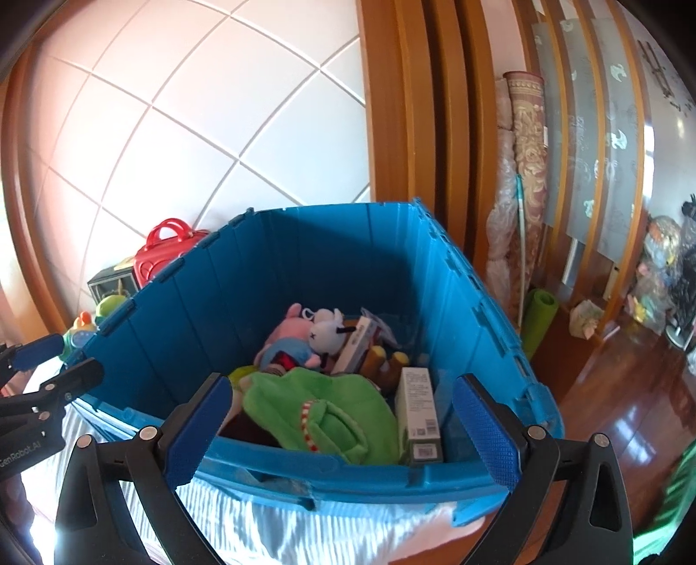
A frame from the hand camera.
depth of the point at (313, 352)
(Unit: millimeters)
About 404mm
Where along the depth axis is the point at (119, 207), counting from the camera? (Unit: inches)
About 25.5in
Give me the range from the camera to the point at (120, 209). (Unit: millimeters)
About 653mm
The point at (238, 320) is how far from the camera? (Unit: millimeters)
About 483mm
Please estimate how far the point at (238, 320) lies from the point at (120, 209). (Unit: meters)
About 0.681m
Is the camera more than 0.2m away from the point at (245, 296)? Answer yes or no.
Yes
